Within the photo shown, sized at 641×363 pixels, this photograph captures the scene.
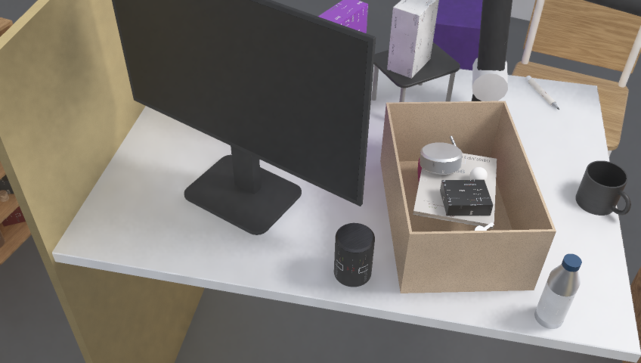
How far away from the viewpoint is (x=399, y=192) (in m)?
1.29

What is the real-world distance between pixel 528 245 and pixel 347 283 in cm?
34.4

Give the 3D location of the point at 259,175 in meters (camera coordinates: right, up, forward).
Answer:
(-0.131, 0.014, 1.456)

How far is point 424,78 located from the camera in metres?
1.59

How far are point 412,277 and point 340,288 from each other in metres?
0.14

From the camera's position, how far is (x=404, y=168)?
1.55 metres

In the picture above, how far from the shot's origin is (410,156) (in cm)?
155.6

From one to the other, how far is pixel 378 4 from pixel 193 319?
2375 mm

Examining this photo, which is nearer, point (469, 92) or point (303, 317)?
point (469, 92)

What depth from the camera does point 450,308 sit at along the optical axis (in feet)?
4.17

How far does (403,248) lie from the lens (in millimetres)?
1252

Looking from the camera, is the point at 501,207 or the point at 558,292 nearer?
the point at 558,292

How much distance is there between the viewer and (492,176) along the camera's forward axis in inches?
54.58

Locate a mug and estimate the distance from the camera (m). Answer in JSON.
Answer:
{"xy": [600, 194], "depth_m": 1.415}

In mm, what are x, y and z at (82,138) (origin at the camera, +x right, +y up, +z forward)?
(-499, 91, 1415)

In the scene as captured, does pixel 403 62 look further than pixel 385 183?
Yes

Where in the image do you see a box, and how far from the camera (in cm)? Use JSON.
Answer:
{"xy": [466, 197], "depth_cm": 127.9}

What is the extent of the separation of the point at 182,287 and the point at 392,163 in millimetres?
1109

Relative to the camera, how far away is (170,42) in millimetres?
1309
